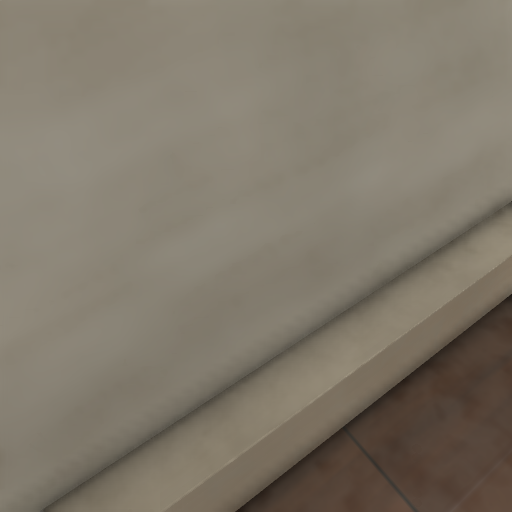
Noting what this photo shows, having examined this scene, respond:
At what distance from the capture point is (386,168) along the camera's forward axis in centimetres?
31.7

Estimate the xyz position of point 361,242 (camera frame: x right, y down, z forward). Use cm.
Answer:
(10.2, -1.3, 34.9)

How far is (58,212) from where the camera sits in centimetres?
19.2

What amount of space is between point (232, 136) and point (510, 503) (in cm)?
38.2

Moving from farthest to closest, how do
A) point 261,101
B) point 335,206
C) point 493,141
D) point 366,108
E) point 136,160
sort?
1. point 493,141
2. point 335,206
3. point 366,108
4. point 261,101
5. point 136,160

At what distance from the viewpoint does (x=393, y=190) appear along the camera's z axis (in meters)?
0.337

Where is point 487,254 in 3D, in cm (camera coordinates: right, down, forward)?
(26.9, -0.2, 41.8)

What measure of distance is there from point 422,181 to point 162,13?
28.0 centimetres

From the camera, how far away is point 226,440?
30.7 centimetres

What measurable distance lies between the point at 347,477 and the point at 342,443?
0.032 meters

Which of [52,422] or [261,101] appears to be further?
[52,422]

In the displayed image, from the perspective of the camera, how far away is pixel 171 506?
10.92 inches

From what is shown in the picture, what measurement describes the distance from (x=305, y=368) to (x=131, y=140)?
0.838 ft

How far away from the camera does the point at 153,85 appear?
188mm

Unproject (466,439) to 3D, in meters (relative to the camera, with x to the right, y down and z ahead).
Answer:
(0.208, 0.181, 0.356)

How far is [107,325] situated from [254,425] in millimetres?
157

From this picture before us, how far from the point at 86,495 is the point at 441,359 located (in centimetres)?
38.7

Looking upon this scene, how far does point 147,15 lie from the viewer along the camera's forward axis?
17.2 cm

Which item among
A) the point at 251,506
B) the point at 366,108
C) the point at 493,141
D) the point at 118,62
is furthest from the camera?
the point at 493,141

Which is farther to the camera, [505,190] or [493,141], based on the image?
[505,190]

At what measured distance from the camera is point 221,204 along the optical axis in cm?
24.4

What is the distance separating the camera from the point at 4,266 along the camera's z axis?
0.191 meters

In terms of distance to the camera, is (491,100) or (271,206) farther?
(491,100)
